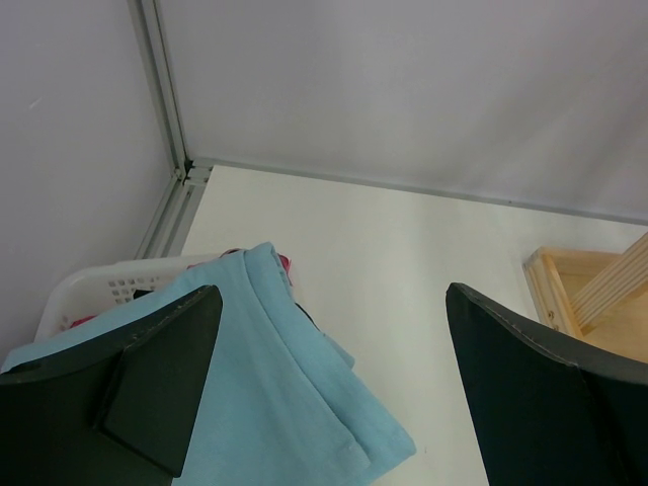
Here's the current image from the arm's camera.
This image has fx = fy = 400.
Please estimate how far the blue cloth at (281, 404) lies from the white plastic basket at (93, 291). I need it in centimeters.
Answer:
27.4
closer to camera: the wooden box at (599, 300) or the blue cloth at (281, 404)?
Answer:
blue cloth
